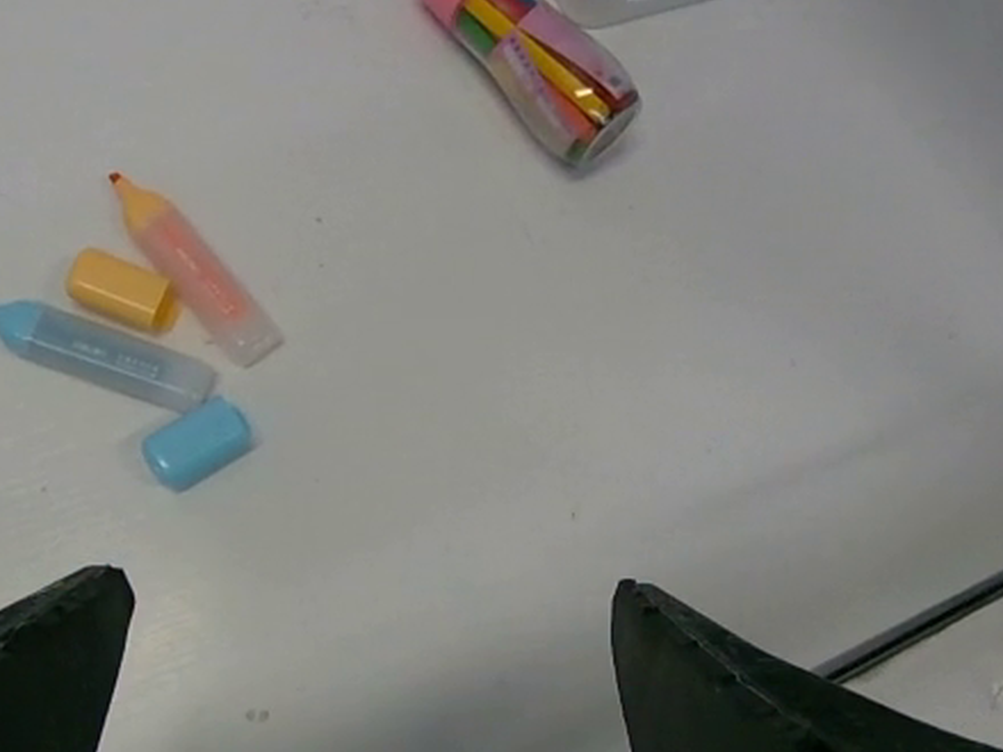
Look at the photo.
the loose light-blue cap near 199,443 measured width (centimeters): 2.7
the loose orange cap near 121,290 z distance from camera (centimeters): 37.0
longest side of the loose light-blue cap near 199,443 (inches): 1.7
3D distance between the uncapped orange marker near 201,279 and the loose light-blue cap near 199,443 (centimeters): 7.4
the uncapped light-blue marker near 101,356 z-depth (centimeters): 36.5
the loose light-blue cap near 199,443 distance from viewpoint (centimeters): 36.2
